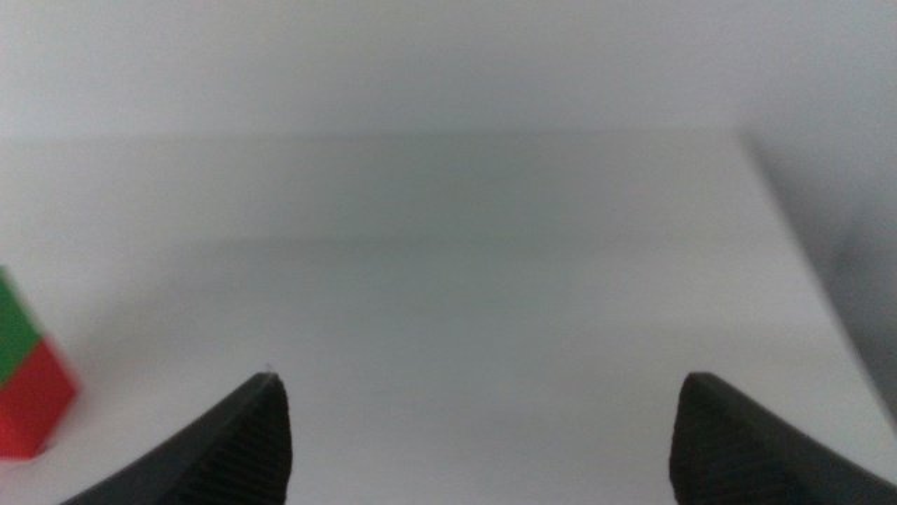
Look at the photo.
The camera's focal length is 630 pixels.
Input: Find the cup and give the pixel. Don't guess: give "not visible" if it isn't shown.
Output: not visible
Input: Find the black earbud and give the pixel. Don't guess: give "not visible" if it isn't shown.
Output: not visible
